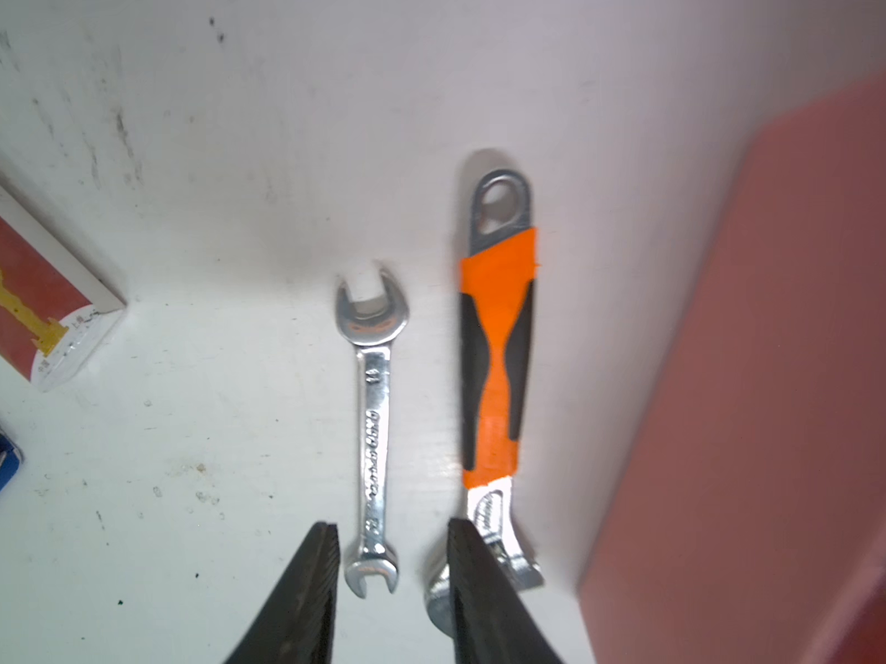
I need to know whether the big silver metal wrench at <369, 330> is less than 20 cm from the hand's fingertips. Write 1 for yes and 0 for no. 1
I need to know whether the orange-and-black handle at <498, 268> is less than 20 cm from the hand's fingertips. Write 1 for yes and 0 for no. 1
